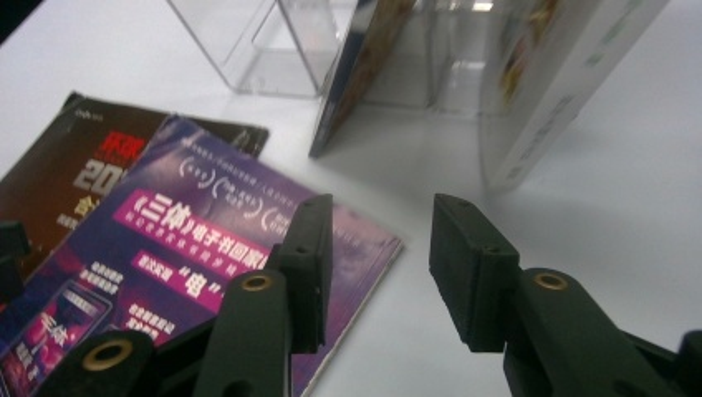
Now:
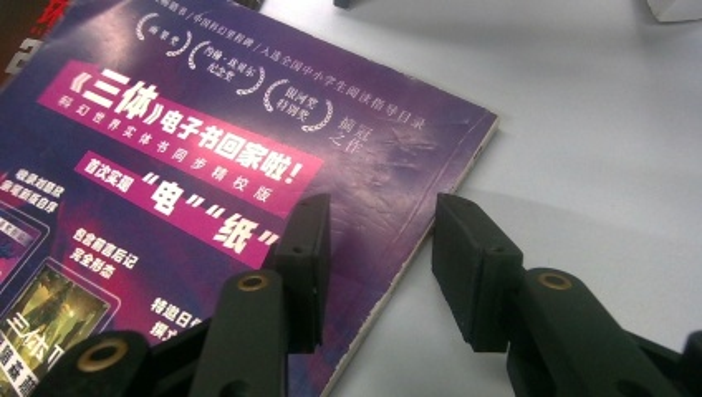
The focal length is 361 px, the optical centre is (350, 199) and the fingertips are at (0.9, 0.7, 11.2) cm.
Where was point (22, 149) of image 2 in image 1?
[97, 249]
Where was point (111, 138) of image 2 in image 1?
[158, 242]
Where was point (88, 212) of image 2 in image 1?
[140, 293]
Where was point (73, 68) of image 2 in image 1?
[137, 194]
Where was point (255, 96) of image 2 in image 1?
[256, 219]
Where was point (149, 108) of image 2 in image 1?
[185, 222]
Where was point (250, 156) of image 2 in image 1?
[252, 258]
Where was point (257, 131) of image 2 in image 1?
[256, 242]
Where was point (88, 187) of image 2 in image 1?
[140, 276]
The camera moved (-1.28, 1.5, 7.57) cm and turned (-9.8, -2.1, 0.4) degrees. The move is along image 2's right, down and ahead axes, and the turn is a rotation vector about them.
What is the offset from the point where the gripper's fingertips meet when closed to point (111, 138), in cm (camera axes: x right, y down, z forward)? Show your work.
In image 1: (158, 242)
Lens distortion: small
Without the rotation = (158, 242) rotated by (9.8, 2.1, -0.4) degrees = (176, 181)
Shift in x = 176 - 111 = 65 px
Pixels from centre = 176 - 350 = -174 px
Depth = (focal length × move right - pixels from centre × move ahead) / shift = (361 × (-1.28) - (-174) × 7.57) / 65 = (-462.08 - (-1317.18)) / 65 = 855.1 / 65 = 13.2 cm
Right of the camera = (x - centre x) × depth / focal length = (111 - 350) × 13.2 / 361 = -8.7 cm
Down from the camera = (y - centre y) × depth / focal length = (138 - 199) × 13.2 / 361 = -2.2 cm
Offset = (right, down, depth) - fingertips = (-8.7, -2.2, 13.2) - (0.9, 0.7, 11.2) = (-9.6, -2.9, 2.0) cm
Would closing now pinch that exact spot? no
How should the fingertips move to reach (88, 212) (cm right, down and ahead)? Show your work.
In image 1: (140, 293)
Lens distortion: small
Without the rotation = (140, 293) rotated by (9.8, 2.1, -0.4) degrees = (163, 229)
Shift in x = 163 - 88 = 75 px
Pixels from centre = 163 - 350 = -187 px
Depth = (focal length × move right - pixels from centre × move ahead) / shift = (361 × (-1.28) - (-187) × 7.57) / 75 = (-462.08 - (-1415.59)) / 75 = 953.51 / 75 = 12.7 cm
Right of the camera = (x - centre x) × depth / focal length = (88 - 350) × 12.7 / 361 = -9.2 cm
Down from the camera = (y - centre y) × depth / focal length = (212 - 199) × 12.7 / 361 = 0.5 cm
Offset = (right, down, depth) - fingertips = (-9.2, 0.5, 12.7) - (0.9, 0.7, 11.2) = (-10.1, -0.2, 1.5) cm
Would closing now pinch that exact spot? no
